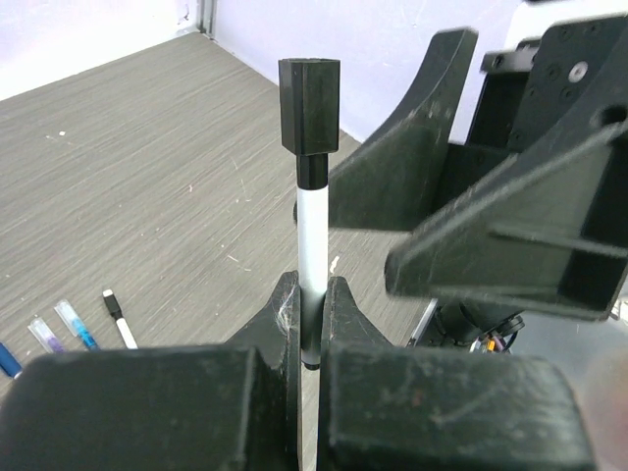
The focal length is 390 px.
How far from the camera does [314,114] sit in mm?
96

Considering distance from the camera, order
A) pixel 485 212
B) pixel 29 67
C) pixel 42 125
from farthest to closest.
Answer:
1. pixel 29 67
2. pixel 42 125
3. pixel 485 212

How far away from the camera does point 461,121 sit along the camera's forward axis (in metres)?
0.69

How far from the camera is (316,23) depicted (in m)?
0.72

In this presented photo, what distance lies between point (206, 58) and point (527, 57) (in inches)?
29.51

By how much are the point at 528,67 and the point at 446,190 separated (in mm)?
63

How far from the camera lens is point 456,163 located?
188mm

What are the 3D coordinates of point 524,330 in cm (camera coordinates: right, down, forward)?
(33.8, 14.9, 61.3)

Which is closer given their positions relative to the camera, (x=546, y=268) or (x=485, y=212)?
(x=485, y=212)

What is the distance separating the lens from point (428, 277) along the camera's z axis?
108 mm

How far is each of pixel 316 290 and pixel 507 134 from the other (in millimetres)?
125

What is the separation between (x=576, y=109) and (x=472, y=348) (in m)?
0.50

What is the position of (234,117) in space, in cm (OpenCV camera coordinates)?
(-14.8, -22.0, 70.4)

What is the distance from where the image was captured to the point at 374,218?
0.596ft

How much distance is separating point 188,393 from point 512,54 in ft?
0.65

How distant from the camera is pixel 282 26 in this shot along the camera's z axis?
0.77 m

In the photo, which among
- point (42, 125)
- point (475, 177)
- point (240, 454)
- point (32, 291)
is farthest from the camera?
point (42, 125)

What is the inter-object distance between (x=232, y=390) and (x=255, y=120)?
0.73 metres

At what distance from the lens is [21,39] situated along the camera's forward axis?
583 millimetres

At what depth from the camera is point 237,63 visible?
2.644ft

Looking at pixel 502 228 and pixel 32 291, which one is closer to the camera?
pixel 502 228

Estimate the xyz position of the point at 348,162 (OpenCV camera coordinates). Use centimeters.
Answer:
(1.5, -3.2, 16.6)

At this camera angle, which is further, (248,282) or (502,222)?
(248,282)
